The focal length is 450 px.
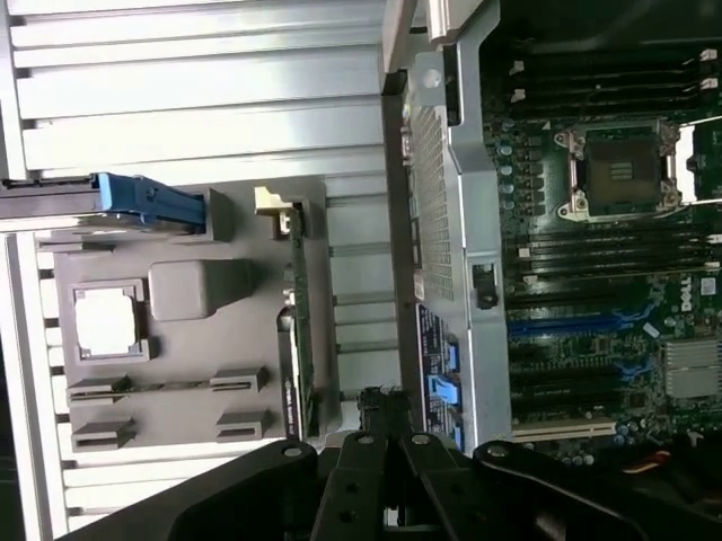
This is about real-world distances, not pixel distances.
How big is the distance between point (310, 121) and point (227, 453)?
0.917 ft

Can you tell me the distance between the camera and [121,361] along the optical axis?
1.121ft

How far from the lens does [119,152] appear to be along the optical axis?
1.161 ft

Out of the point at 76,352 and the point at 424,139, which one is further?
the point at 76,352

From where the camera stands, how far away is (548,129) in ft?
1.11

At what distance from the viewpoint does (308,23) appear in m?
0.35

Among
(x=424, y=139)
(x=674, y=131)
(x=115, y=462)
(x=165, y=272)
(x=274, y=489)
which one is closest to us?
(x=274, y=489)

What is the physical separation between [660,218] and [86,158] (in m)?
0.46

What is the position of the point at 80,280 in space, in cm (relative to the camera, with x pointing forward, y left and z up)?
(35.0, 22.2, -0.3)

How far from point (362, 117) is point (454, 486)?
314 mm

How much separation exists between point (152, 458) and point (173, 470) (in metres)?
0.02

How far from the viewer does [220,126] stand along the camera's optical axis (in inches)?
13.89

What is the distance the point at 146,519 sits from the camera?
0.246 feet

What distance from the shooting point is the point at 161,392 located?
1.091 feet

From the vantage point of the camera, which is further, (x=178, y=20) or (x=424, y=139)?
(x=178, y=20)

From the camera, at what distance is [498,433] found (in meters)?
0.20

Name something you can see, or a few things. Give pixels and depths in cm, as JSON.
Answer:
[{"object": "processor chip", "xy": [107, 320], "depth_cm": 33.7}, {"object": "holder", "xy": [181, 372], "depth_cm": 35.5}, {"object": "gpu", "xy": [297, 338], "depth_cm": 28.2}]

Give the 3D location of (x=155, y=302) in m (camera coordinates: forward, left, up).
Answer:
(0.213, 0.099, -0.013)
